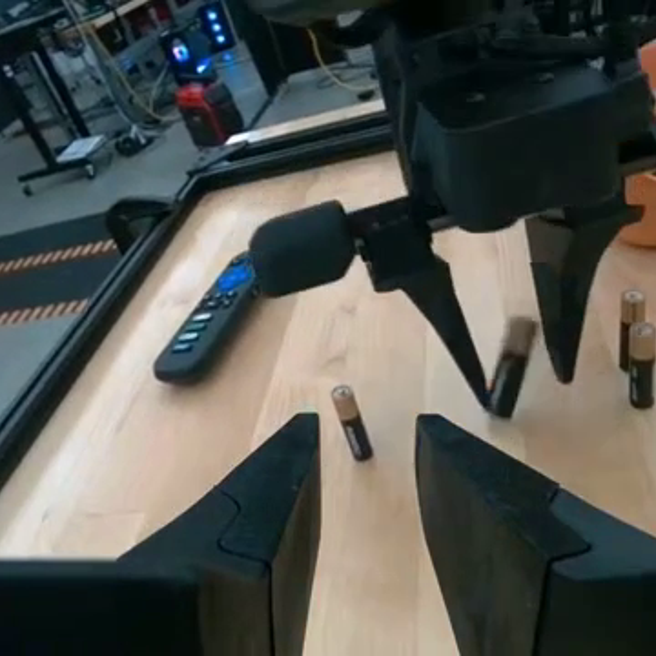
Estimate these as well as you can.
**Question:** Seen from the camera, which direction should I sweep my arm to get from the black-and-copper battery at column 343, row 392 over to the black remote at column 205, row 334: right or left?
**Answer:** Left

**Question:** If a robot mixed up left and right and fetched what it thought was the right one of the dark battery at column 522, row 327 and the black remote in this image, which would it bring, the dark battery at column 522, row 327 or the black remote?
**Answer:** The black remote

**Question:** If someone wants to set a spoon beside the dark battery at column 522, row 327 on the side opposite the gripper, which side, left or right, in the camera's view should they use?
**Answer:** Right

